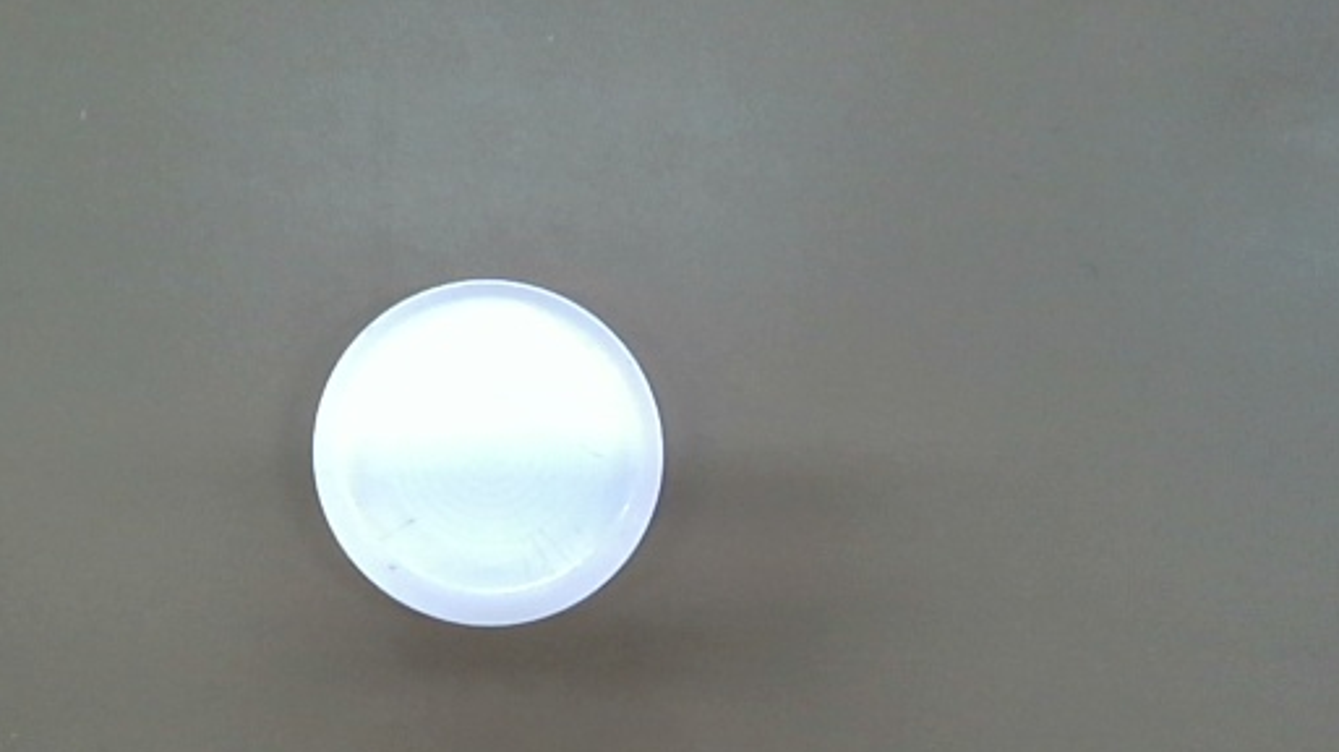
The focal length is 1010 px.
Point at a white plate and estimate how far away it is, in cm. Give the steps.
Location: (486, 424)
Endpoints: (314, 453), (661, 453)
Apparent size = 661 - 314 = 347 px
Physical size ~ 18.4 cm
Distance = focal length * physical size / apparent size = 1010 * 18.4 / 347 = 53.6 cm
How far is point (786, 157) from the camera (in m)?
0.518
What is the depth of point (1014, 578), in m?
0.567
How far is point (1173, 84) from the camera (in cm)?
51.0
